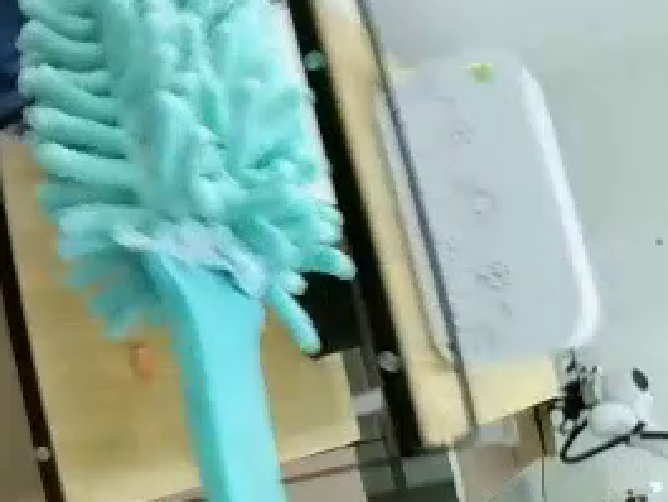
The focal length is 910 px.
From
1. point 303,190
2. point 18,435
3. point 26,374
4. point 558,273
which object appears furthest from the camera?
point 18,435

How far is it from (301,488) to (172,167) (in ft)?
2.716

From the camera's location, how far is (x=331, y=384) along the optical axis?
755 millimetres

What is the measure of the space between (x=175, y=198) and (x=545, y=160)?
19.5cm

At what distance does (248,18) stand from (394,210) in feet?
0.387

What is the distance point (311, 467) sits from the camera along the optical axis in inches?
41.33

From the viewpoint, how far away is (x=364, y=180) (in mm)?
366

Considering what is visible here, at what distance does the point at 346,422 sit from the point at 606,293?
3.034 meters

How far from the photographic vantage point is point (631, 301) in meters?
3.553

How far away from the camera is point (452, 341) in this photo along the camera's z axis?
36.8 cm

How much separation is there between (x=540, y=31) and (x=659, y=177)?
0.762 metres

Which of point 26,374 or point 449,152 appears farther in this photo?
point 26,374

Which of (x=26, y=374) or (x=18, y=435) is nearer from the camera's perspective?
(x=26, y=374)

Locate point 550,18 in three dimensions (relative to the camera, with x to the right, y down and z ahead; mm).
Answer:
(809, -895, 3343)

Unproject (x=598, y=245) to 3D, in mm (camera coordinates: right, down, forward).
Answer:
(1075, -39, 3629)

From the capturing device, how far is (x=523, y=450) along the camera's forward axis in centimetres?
247.3

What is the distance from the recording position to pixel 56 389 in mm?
430

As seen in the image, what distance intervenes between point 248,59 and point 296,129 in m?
0.026

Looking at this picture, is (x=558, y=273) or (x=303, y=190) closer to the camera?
(x=303, y=190)

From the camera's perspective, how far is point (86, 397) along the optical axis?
1.474 ft

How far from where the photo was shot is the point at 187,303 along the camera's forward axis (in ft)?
0.776

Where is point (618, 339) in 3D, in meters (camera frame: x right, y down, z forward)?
(1.148, 0.335, 3.555)

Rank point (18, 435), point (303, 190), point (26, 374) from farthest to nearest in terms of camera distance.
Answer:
1. point (18, 435)
2. point (26, 374)
3. point (303, 190)
